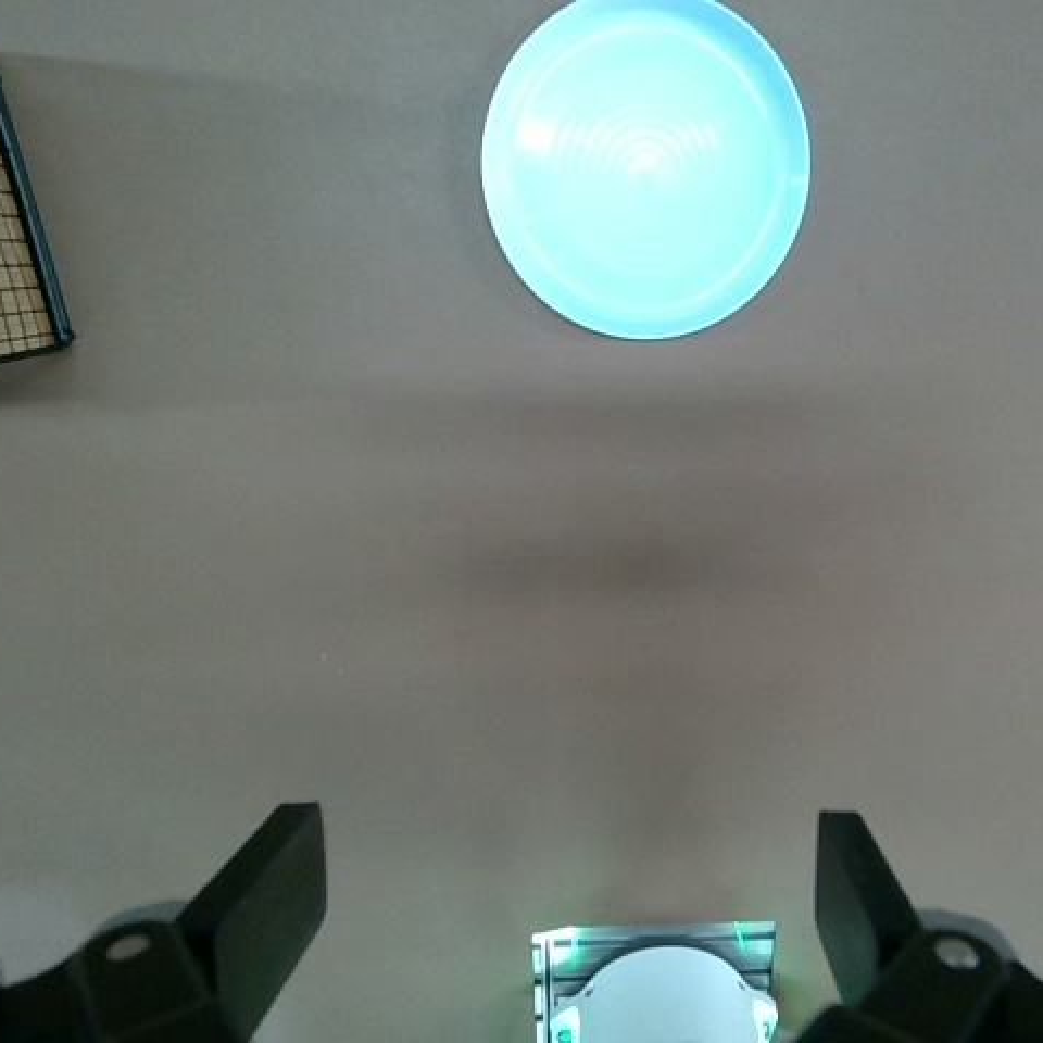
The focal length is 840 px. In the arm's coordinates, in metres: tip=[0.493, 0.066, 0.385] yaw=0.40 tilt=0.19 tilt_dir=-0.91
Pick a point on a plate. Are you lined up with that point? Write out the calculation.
Plate: at (644, 131)
Going straight down, the gripper lands at: (578, 438)
Error right in the picture ≈ 0.042 m
Error up in the picture ≈ 0.177 m
Picture right, in the arm's axes = (cos(yaw), sin(yaw)) = (cos(0.40), sin(0.40)) = (0.921, 0.389)
Picture up, in the arm's axes = (-sin(yaw), cos(yaw)) = (-0.389, 0.921)
Move = error right × picture right + error up × picture up = 0.042 × (0.921, 0.389) + 0.177 × (-0.389, 0.921) = (-0.030, 0.179) m
Goal = tip + move = (0.493, 0.066) + (-0.030, 0.179) = (0.463, 0.245) m
Length of the move = √((-0.030)² + 0.179²) = 0.181 m
Lined up (within 0.02 m)? 0.181 ≥ 0.02, so no
